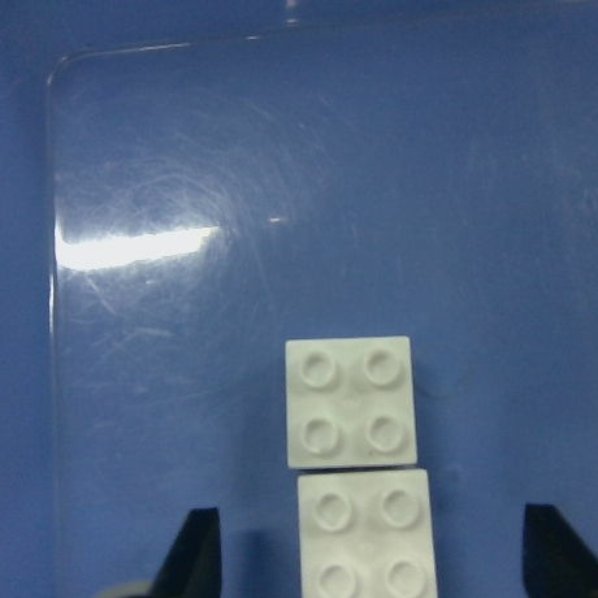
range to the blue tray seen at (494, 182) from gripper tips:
4 inches
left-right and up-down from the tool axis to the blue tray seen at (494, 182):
2 inches right and 4 inches up
